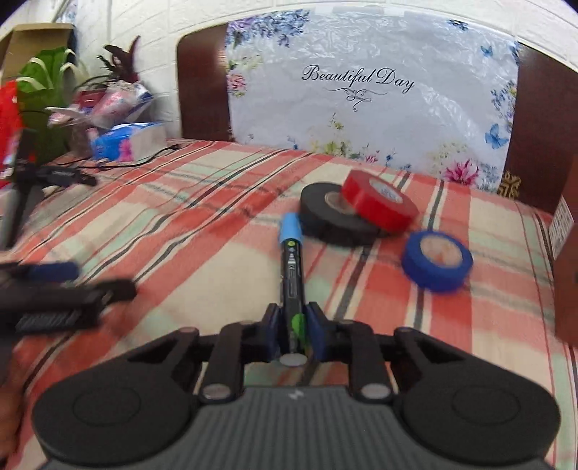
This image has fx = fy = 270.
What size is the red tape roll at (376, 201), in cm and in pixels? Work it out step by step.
Actual size ~ 6.3 cm
Edges: (344, 182), (412, 221)
Size in the image = sqrt((412 - 344)**2 + (221 - 182)**2) = 78 px
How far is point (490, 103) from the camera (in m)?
0.246
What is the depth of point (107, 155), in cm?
39.9
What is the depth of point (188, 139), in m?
0.505
